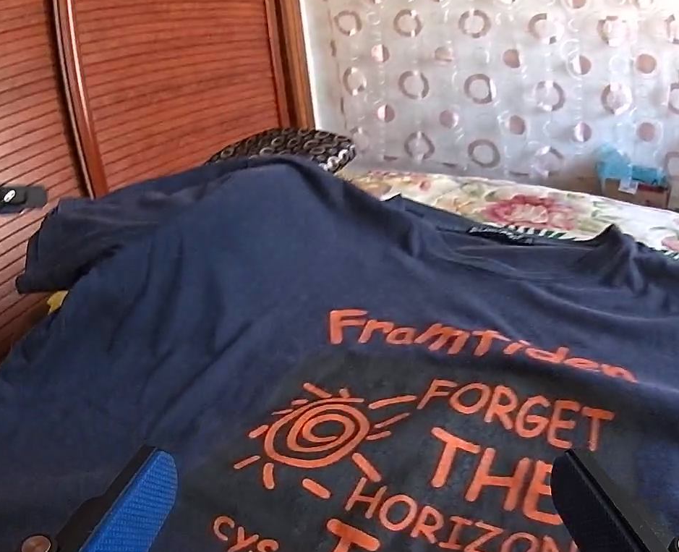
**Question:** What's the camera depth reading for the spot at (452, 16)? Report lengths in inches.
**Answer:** Roughly 70.3 inches.

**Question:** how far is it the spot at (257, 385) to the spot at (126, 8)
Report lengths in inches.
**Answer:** Roughly 39.9 inches.

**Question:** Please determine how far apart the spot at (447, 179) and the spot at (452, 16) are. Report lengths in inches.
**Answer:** Roughly 38.2 inches.

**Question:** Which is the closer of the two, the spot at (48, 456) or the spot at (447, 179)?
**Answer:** The spot at (48, 456).

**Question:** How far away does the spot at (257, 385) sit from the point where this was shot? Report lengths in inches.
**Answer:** Roughly 9.1 inches.

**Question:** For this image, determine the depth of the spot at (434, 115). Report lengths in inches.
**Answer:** Roughly 80.6 inches.

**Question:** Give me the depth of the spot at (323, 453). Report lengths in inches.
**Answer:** Roughly 7.2 inches.

